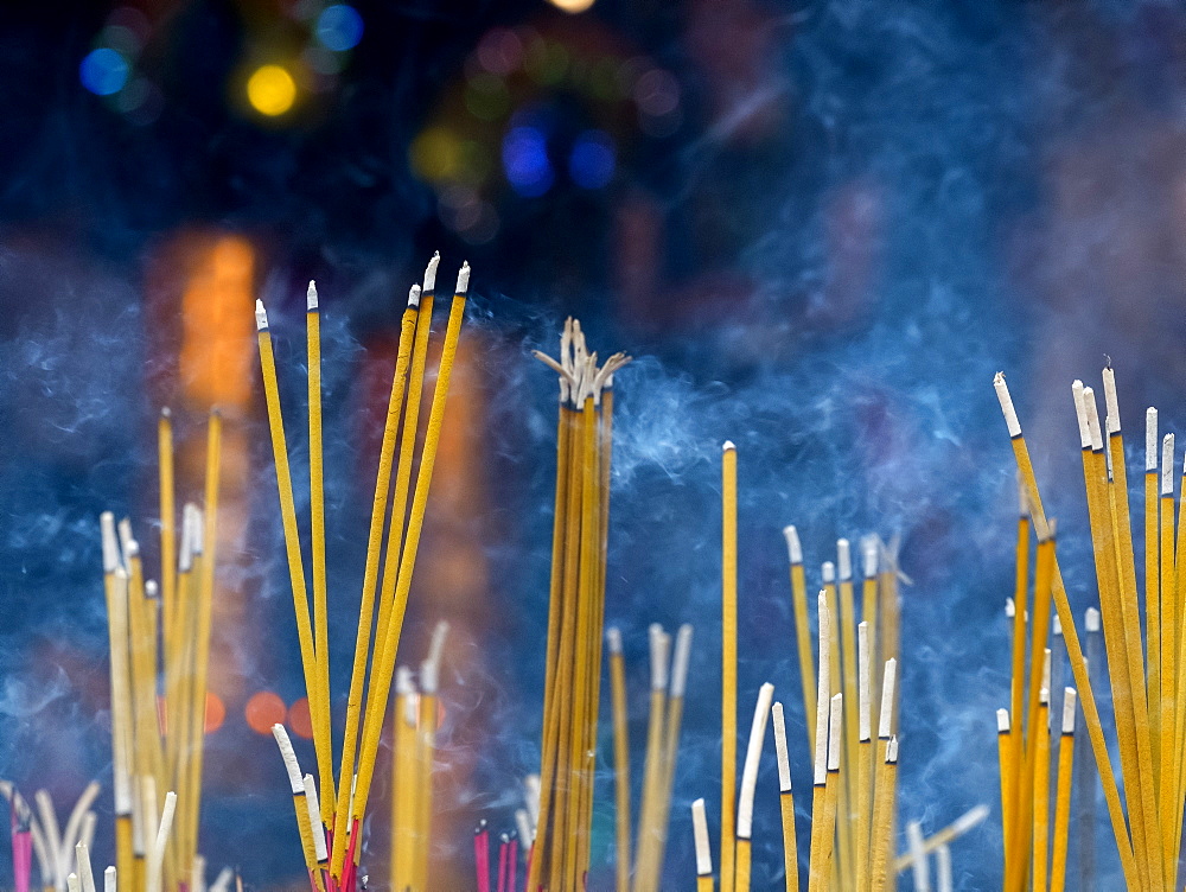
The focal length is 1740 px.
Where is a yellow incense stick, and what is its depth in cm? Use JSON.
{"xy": [371, 560], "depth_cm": 70.6}
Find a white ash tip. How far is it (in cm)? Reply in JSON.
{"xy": [681, 661], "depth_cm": 74.4}
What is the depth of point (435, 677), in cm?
74.7
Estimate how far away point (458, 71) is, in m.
0.76
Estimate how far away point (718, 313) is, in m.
0.75
